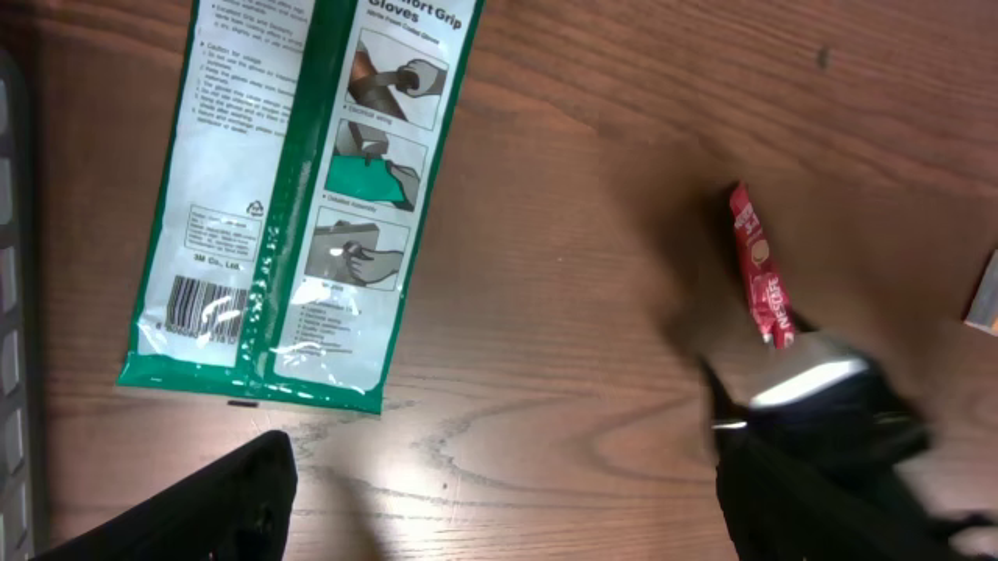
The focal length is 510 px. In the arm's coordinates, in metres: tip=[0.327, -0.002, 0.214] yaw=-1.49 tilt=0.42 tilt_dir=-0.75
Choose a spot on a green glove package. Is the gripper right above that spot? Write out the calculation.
Green glove package: pixel (320, 78)
Where the gripper would land: (386, 277)
Gap right in the picture ≈ -0.030 m
Gap up in the picture ≈ 0.107 m
Picture right, in the arm's axes = (cos(yaw), sin(yaw)) = (cos(-1.49), sin(-1.49)) = (0.081, -0.997)
Picture up, in the arm's axes = (-sin(yaw), cos(yaw)) = (0.997, 0.081)
Move = gap right * picture right + gap up * picture up = -0.030 * (0.081, -0.997) + 0.107 * (0.997, 0.081) = (0.104, 0.039) m
New position = tip + move = (0.327, -0.002) + (0.104, 0.039) = (0.431, 0.037) m
Distance to move = sqrt(0.104^2 + 0.039^2) = 0.111 m
Lined up (within 0.02 m)? 0.111 >= 0.02, so no
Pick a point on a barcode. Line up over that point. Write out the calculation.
Barcode: pixel (206, 306)
Where the gripper would land: (386, 277)
Gap right in the picture ≈ -0.093 m
Gap up in the picture ≈ -0.012 m
Picture right, in the arm's axes = (cos(yaw), sin(yaw)) = (cos(-1.49), sin(-1.49)) = (0.081, -0.997)
Picture up, in the arm's axes = (-sin(yaw), cos(yaw)) = (0.997, 0.081)
Move = gap right * picture right + gap up * picture up = -0.093 * (0.081, -0.997) + (-0.012) * (0.997, 0.081) = (-0.019, 0.092) m
New position = tip + move = (0.327, -0.002) + (-0.019, 0.092) = (0.308, 0.090) m
Distance to move = sqrt((-0.019)^2 + 0.092^2) = 0.094 m
Lined up before the move (within 0.02 m)? 0.094 >= 0.02, so no
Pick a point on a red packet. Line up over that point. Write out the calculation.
Red packet: pixel (764, 285)
Where the gripper would land: (386, 277)
Gap right in the picture ≈ 0.269 m
Gap up in the picture ≈ -0.016 m
Picture right, in the arm's axes = (cos(yaw), sin(yaw)) = (cos(-1.49), sin(-1.49)) = (0.081, -0.997)
Picture up, in the arm's axes = (-sin(yaw), cos(yaw)) = (0.997, 0.081)
Move = gap right * picture right + gap up * picture up = 0.269 * (0.081, -0.997) + (-0.016) * (0.997, 0.081) = (0.006, -0.269) m
New position = tip + move = (0.327, -0.002) + (0.006, -0.269) = (0.333, -0.271) m
Distance to move = sqrt(0.006^2 + (-0.269)^2) = 0.269 m
Lined up before the move (within 0.02 m)? 0.269 >= 0.02, so no
